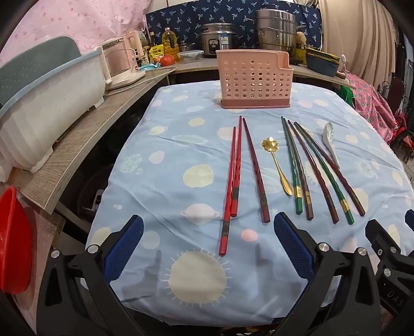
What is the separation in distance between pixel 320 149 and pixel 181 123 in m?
0.293

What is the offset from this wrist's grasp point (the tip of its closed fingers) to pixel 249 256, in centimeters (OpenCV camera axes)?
(4.4, 6.0, 1.5)

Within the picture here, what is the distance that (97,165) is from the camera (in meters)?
0.592

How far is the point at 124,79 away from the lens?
0.496 m

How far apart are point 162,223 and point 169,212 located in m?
0.018

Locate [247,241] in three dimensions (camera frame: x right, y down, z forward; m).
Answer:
(0.044, 0.082, 0.158)

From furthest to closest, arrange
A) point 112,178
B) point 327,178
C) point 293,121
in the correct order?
point 293,121
point 112,178
point 327,178

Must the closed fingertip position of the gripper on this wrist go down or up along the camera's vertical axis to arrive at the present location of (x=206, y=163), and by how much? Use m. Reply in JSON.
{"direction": "up", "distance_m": 0.041}

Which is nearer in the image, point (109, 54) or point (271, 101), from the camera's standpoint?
point (271, 101)

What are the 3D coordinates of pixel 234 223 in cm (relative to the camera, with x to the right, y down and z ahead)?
(3.1, 6.6, 17.6)

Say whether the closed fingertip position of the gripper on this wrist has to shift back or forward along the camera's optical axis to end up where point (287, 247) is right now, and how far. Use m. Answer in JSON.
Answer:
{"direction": "back", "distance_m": 0.042}

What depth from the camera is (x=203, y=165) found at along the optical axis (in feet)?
0.810

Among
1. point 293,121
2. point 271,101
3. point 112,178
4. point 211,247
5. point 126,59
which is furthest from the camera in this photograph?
point 126,59

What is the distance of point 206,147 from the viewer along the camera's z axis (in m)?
0.276

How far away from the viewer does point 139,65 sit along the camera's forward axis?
794 millimetres

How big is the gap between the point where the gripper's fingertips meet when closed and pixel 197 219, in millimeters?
62

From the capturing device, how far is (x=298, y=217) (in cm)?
16.7

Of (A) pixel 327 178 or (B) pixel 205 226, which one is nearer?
(B) pixel 205 226

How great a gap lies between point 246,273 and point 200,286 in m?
0.049

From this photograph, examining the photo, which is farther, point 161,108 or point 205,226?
point 161,108

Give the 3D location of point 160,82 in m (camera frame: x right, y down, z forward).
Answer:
(-0.206, -0.373, 0.611)

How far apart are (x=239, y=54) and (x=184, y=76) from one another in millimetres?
580

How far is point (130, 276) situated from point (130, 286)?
12 mm

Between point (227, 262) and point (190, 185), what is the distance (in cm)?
11.6

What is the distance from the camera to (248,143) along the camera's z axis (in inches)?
10.73

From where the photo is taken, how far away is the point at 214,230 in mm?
173

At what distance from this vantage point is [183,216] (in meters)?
0.189
